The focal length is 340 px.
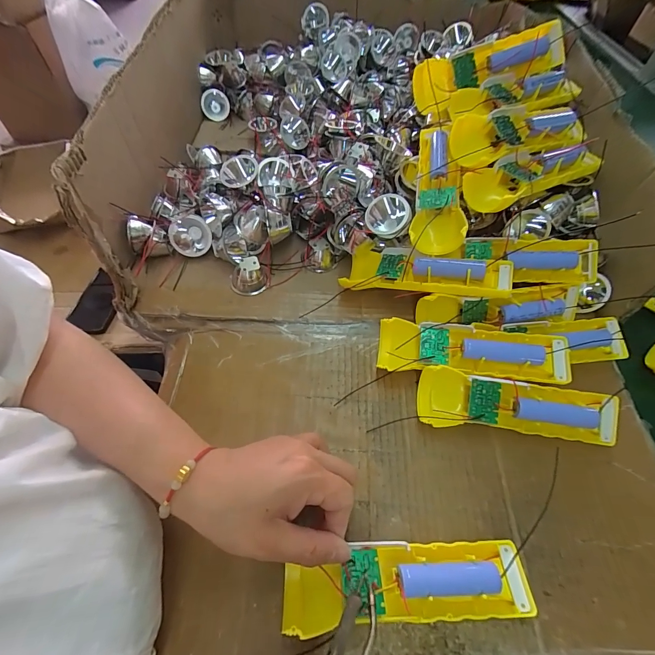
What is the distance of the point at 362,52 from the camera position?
19.71 inches

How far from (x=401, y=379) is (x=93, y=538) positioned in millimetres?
248

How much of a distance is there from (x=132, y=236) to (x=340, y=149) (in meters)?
0.26

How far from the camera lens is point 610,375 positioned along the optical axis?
1.037 feet

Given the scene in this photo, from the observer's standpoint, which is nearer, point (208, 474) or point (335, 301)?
point (208, 474)

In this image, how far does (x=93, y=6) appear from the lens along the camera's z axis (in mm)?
894

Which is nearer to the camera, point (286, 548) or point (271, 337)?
point (286, 548)

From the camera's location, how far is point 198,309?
1.142 ft

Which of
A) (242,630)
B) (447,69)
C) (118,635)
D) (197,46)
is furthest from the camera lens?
(197,46)

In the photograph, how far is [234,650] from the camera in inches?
8.72

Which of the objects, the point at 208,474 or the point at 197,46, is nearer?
the point at 208,474

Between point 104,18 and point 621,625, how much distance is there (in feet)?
4.86

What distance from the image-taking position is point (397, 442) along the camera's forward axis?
29.4 cm

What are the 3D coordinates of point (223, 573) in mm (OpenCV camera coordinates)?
(-72, 171, 239)

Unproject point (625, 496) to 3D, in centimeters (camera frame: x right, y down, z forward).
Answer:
(22.7, 12.9, 26.1)

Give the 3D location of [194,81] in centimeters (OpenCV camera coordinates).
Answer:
(-18.9, -35.0, 48.8)

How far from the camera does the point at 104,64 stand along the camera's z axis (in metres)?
1.03

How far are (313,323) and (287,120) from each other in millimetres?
290

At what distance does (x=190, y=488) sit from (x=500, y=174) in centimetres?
35.8

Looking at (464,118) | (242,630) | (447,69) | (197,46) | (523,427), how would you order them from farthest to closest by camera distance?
(197,46) → (447,69) → (464,118) → (523,427) → (242,630)

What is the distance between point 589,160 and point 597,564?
34.9 centimetres

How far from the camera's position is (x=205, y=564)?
0.783 ft

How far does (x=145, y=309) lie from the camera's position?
34.5 centimetres
